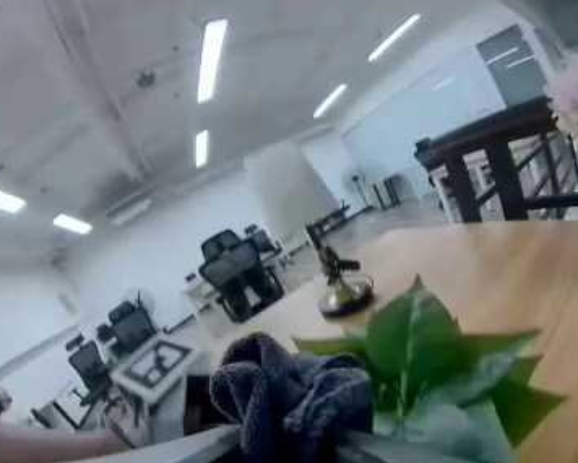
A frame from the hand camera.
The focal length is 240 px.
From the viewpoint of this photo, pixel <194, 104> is 413 cm away.
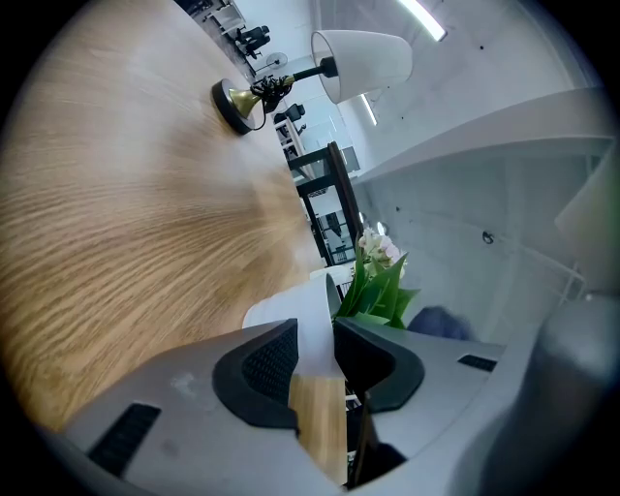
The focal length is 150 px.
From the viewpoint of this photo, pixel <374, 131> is 390 cm away.
